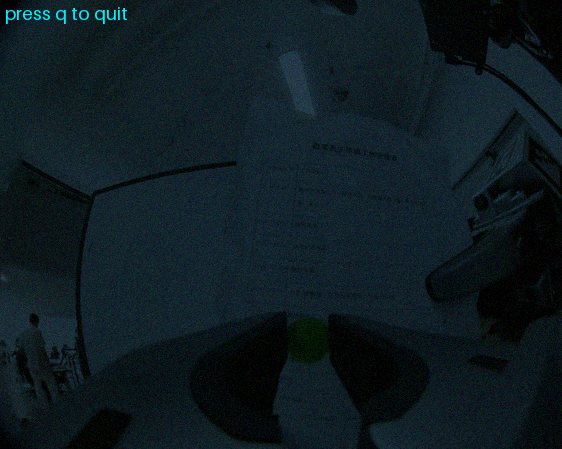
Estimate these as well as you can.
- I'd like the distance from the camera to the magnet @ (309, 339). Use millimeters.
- 90 mm
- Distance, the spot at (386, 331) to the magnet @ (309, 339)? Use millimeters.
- 51 mm
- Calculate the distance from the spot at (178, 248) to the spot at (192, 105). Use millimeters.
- 2515 mm
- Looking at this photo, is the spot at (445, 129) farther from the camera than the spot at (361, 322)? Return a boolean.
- true
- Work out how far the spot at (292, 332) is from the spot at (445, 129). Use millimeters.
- 3679 mm
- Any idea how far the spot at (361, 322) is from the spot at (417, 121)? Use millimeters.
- 3448 mm
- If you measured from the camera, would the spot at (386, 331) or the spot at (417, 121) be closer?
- the spot at (386, 331)
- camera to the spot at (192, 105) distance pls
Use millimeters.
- 1934 mm
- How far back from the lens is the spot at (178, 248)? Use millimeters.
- 374 mm
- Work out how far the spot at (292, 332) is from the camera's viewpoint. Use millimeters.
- 94 mm
